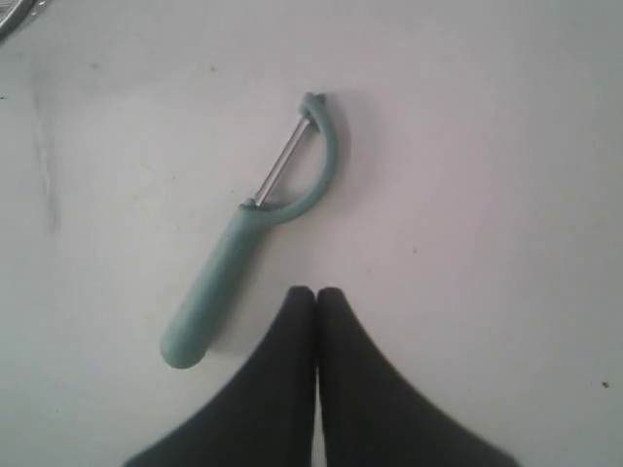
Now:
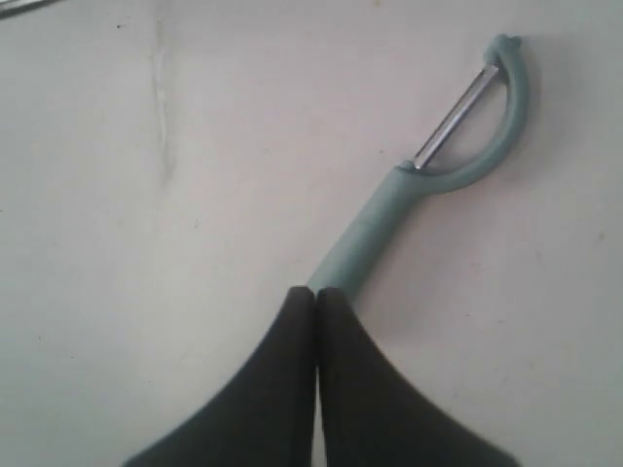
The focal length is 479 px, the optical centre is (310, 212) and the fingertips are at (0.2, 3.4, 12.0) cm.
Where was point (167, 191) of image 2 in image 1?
[55, 237]
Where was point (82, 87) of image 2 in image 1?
out of view
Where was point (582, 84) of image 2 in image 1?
[379, 129]
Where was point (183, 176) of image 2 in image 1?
[68, 223]
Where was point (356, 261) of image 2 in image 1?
[215, 289]
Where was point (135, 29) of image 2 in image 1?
[17, 100]
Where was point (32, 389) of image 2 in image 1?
out of view
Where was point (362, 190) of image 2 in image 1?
[217, 225]
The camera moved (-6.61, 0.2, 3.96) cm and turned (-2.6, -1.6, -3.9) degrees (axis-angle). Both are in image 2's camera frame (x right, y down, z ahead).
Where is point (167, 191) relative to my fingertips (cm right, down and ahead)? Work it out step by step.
In image 1: (55, 237)
Lens distortion: small
With the camera's turn undone = (55, 237) rotated by (2.6, 1.6, 3.9) degrees = (72, 198)
Disparity in x = 72 − 167 = -95 px
Pixels from centre = 72 − 310 = -238 px
Depth = (focal length × move right − pixels from centre × move ahead) / disparity = (479 × (-6.61) − (-238) × 3.96) / (-95) = (-3166.19 − (-942.48)) / (-95) = -2223.71 / (-95) = 23.4 cm
Right of the camera = (x − centre x) × depth / focal length = (167 − 310) × 23.4 / 479 = -7.0 cm
Down from the camera = (y − centre y) × depth / focal length = (191 − 212) × 23.4 / 479 = -1.0 cm
Offset = (right, down, depth) − fingertips = (-7.0, -1.0, 23.4) − (0.2, 3.4, 12.0) = (-7.2, -4.4, 11.4) cm
Is that point where the fingertips would close? no
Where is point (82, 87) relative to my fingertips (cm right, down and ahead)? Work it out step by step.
In image 1: out of view, so can't triangulate
Depth by eye ≈ 23.8 cm
Right of the camera = (x − centre x) × depth / focal length = (82 − 310) × 23.8 / 479 = -11.3 cm
Down from the camera = (y − centre y) × depth / focal length = (87 − 212) × 23.8 / 479 = -6.2 cm
Offset = (right, down, depth) − fingertips = (-11.3, -6.2, 23.8) − (0.2, 3.4, 12.0) = (-11.5, -9.6, 11.8) cm
Is that point where the fingertips would close? no
